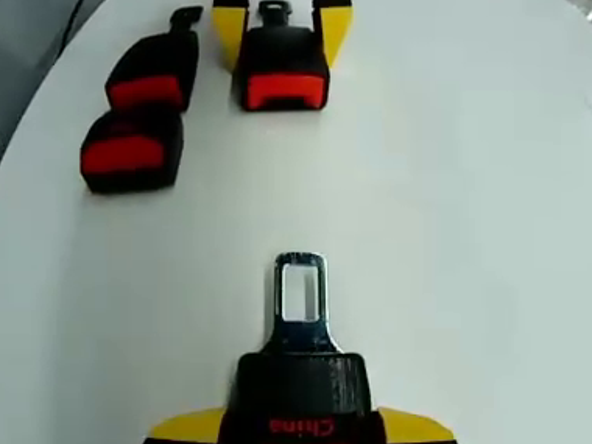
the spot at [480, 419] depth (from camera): 12.1 cm
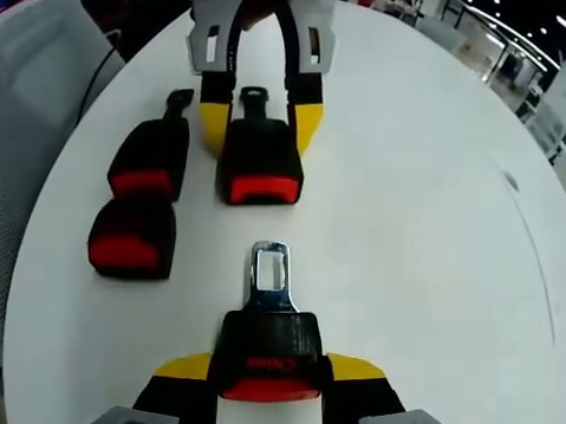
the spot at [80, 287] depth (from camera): 12.2 cm
